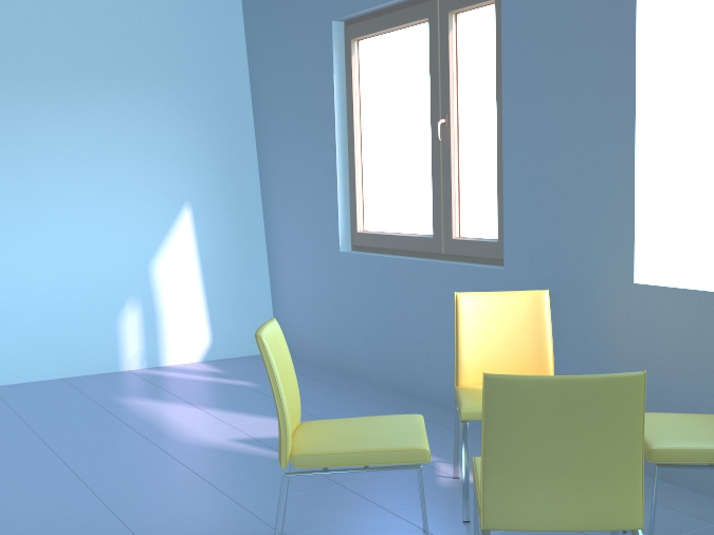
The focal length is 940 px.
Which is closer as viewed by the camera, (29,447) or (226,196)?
(29,447)

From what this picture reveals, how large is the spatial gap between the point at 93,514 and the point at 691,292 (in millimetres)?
2184

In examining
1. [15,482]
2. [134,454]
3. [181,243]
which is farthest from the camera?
[181,243]

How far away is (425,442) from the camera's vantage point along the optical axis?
2.61 meters

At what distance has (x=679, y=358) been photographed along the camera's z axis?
3225 mm

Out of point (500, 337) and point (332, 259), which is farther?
point (332, 259)

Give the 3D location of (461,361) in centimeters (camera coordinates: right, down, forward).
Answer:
(38, 34, 334)

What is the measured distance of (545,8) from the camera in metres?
3.71

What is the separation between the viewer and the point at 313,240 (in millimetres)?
5597

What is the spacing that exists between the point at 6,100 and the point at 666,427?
14.0ft

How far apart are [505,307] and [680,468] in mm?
1045

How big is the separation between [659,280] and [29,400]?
333 centimetres

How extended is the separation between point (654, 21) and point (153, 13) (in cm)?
354

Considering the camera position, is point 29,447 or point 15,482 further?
point 29,447

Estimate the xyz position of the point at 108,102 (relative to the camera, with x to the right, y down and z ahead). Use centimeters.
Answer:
(-149, -99, 576)

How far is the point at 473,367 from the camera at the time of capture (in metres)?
3.35

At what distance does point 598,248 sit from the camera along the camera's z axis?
11.6ft

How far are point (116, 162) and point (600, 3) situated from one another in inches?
130

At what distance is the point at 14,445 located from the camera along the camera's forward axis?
414 cm

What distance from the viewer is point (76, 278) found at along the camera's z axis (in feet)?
18.3

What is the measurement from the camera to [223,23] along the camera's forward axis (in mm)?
6160

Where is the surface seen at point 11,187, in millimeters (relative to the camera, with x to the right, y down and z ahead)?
(-1964, -451, 5451)

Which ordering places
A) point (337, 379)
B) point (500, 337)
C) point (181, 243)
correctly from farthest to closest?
1. point (181, 243)
2. point (337, 379)
3. point (500, 337)
